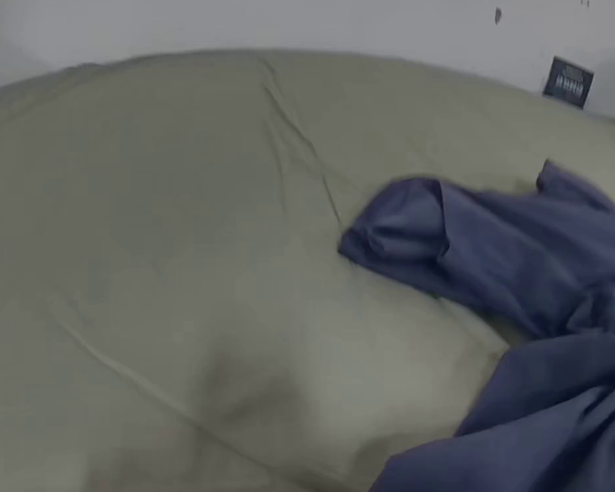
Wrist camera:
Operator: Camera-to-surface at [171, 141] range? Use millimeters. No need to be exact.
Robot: 361
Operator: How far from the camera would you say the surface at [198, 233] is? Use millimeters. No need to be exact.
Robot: 245
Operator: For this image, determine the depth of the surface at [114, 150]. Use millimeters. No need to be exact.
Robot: 350
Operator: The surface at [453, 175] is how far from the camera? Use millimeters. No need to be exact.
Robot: 337
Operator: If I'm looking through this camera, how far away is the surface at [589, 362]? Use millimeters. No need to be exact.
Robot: 146
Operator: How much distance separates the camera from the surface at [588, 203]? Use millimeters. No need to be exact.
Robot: 260
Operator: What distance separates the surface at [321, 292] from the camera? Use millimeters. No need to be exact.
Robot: 208
